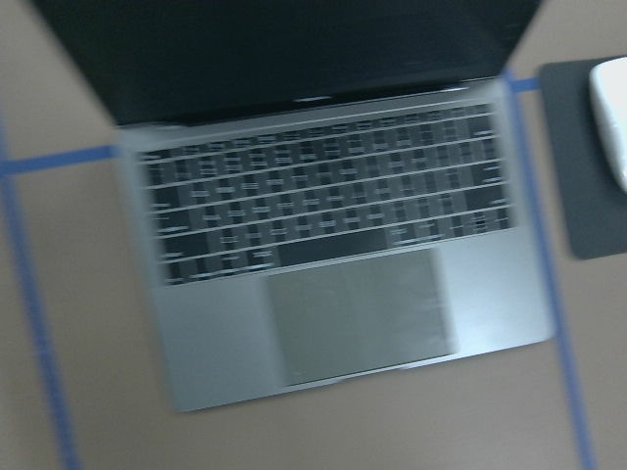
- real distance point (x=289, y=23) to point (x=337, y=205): 13.5 cm.
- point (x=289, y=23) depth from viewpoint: 25.1 cm.
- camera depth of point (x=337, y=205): 34.2 cm.
